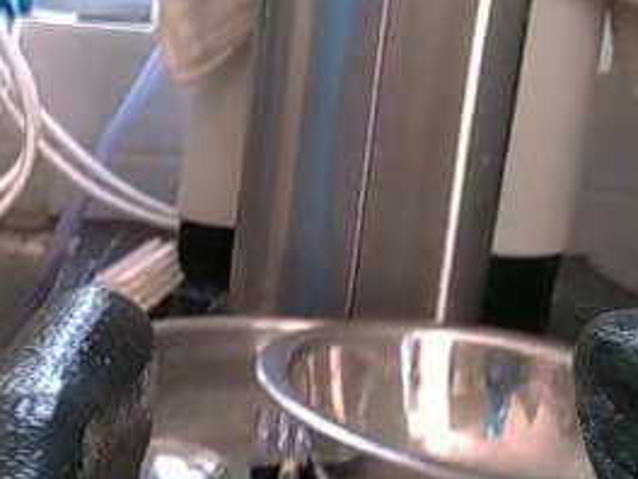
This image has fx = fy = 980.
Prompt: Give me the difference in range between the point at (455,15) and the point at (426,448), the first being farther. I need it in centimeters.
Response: 8.1 cm

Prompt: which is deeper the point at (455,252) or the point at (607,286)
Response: the point at (607,286)

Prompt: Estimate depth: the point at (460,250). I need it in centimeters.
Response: 40.8 cm

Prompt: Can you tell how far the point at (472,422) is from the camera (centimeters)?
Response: 31.3 cm

